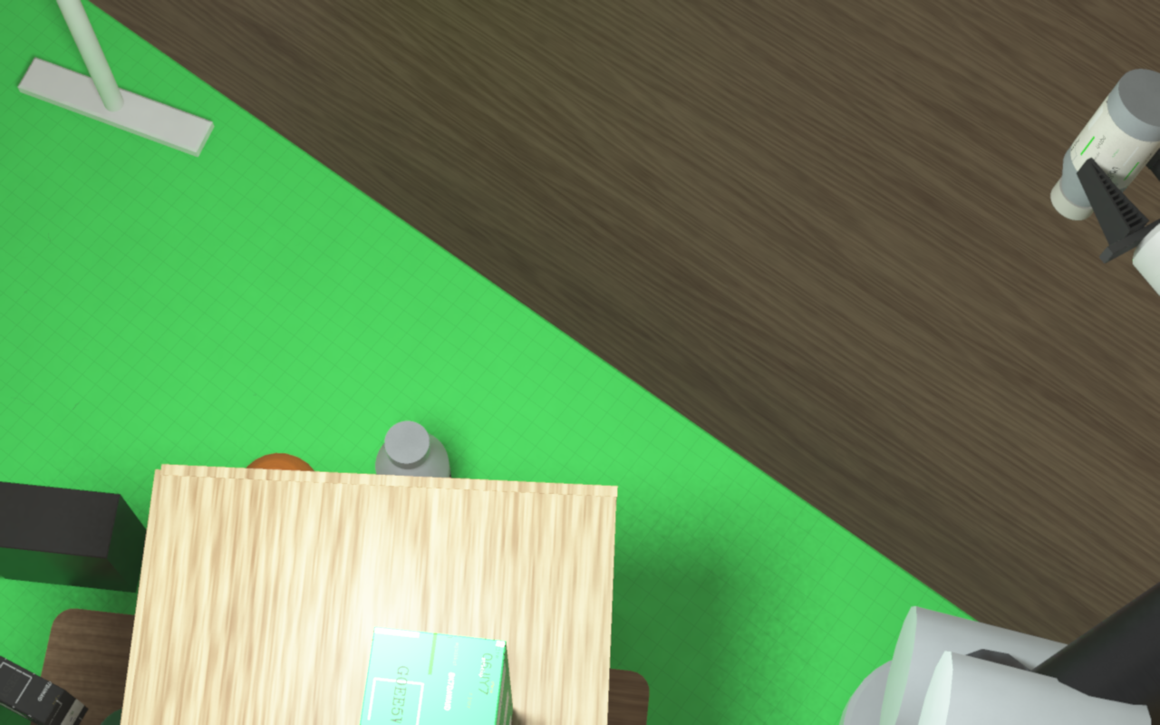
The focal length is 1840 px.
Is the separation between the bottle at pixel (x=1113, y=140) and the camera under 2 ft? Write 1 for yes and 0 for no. 0
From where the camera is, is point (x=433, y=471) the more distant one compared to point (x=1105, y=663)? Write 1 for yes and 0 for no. 1
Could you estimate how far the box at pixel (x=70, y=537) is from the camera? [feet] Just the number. 4.2
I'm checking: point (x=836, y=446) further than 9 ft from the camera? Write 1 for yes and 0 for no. 0
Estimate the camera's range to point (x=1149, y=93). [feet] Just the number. 3.6
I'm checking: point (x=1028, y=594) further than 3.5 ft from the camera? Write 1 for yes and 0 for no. 1
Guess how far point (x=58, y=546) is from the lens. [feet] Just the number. 4.1
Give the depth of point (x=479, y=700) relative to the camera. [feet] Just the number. 2.9
